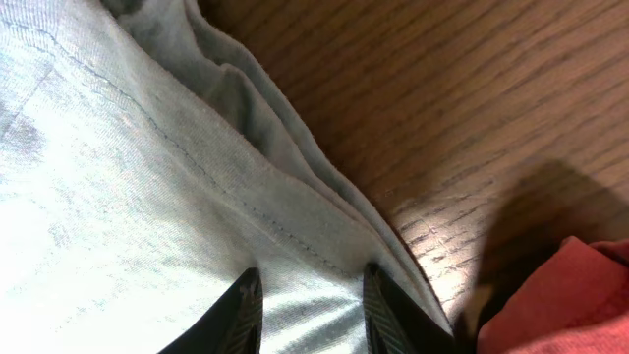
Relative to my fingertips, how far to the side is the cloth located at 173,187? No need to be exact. left: 4 cm
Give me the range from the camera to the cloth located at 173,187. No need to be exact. approx. 9 cm
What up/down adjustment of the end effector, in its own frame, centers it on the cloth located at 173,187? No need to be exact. up: 3 cm
